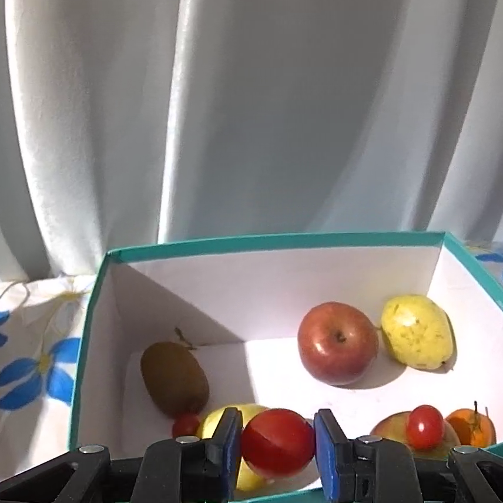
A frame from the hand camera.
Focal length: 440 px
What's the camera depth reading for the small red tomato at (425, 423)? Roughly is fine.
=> Its depth is about 25cm.
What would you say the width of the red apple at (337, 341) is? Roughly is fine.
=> Close to 6cm.
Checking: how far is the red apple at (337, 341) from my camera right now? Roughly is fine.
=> 34cm from the camera.
